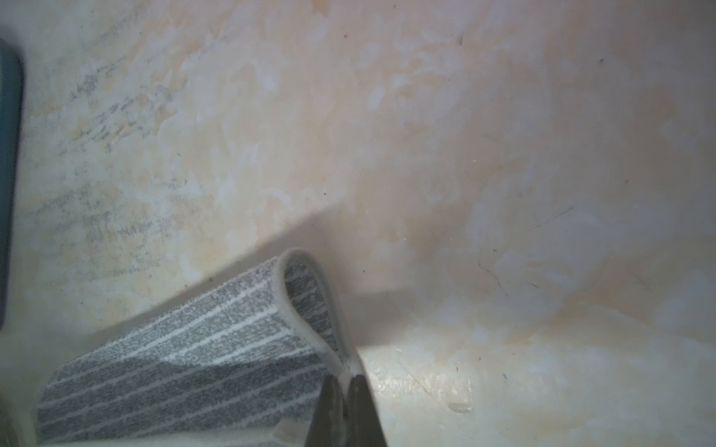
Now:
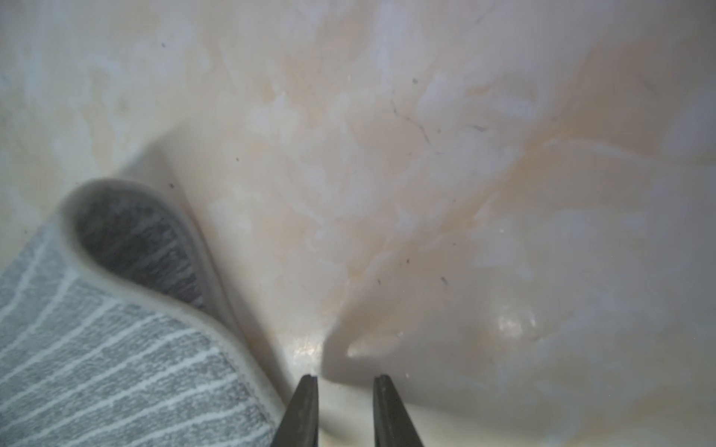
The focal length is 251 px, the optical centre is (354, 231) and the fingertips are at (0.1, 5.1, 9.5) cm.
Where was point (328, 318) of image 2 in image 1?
[415, 387]
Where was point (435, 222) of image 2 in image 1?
[501, 337]
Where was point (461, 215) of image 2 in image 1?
[519, 336]
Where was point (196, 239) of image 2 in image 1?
[337, 311]
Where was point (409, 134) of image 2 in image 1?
[487, 280]
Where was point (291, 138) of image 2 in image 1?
[405, 266]
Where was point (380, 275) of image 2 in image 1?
[458, 364]
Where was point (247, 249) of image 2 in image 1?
[361, 329]
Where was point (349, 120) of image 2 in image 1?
[447, 264]
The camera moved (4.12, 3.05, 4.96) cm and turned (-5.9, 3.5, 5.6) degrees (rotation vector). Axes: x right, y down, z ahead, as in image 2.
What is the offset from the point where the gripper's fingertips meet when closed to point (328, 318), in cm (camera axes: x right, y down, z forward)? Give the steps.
In image 1: (415, 387)
Lens distortion: small
Without the rotation = (415, 387) rotated by (5.9, -3.5, -5.6) degrees = (409, 346)
Shift in x = 409 - 328 = 81 px
Pixels from centre = 409 - 354 = 55 px
Depth = (focal length * move right - pixels from centre * move ahead) / shift = (251 * 4.12 - 55 * 4.96) / 81 = (1034.12 - 272.8) / 81 = 761.32 / 81 = 9.4 cm
Right of the camera: about -0.9 cm
Down from the camera: about 3.0 cm
From the fingertips = (right, down, depth) - fingertips = (-0.9, 3.0, 9.4) - (0.1, 5.1, 9.5) = (-1.0, -2.1, -0.1) cm
If I closed now, would that point be between the fingertips? no
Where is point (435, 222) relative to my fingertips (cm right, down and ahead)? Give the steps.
In image 1: (501, 337)
Lens distortion: small, but non-square pixels can throw off triangulation
Estimated depth: about 7.9 cm
Right of the camera = (x - centre x) * depth / focal length = (435 - 354) * 7.9 / 251 = 2.5 cm
Down from the camera = (y - centre y) * depth / focal length = (222 - 231) * 7.9 / 251 = -0.3 cm
From the fingertips = (right, down, depth) - fingertips = (2.5, -0.3, 7.9) - (0.1, 5.1, 9.5) = (2.4, -5.4, -1.6) cm
If I closed now, would that point be between the fingertips? no
